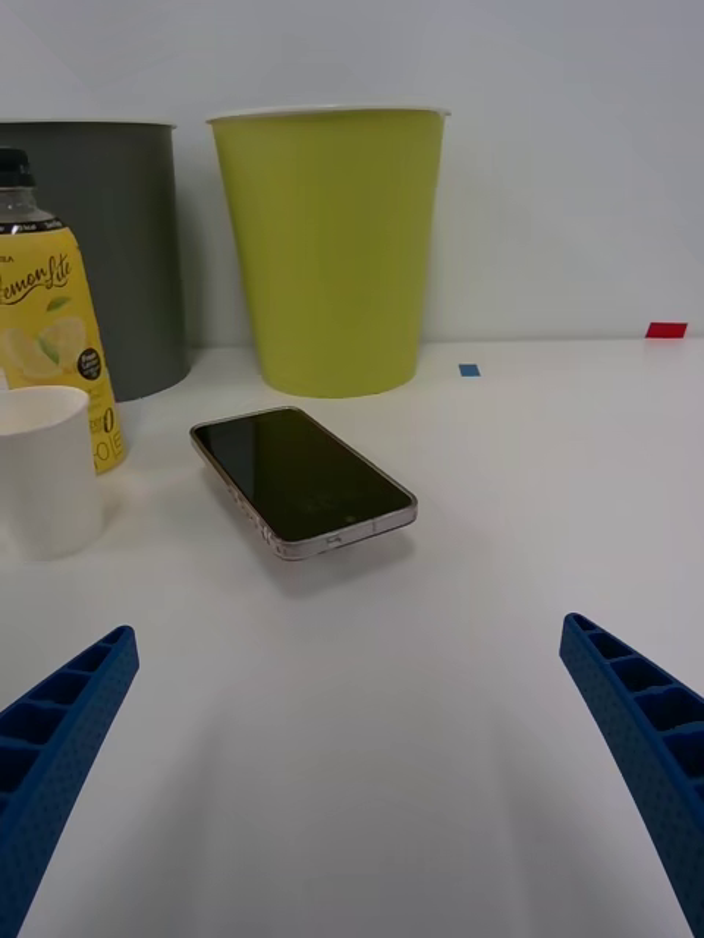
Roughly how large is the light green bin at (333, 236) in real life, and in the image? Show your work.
Real span ≈ 22.7 cm
Opposite edges: (328, 109), (328, 396)
Span in the image = 396 - 109 = 287 px
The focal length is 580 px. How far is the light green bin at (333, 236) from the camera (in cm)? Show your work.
Distance from the camera = focal length * real span / span in the image = 580 * 22.7 / 287 = 45.9 cm
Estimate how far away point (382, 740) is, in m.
0.218
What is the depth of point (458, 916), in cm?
16.6
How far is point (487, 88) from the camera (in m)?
0.551
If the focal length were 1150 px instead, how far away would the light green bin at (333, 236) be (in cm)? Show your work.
Distance from the camera = focal length * real span / span in the image = 1150 * 22.7 / 287 = 91.0 cm
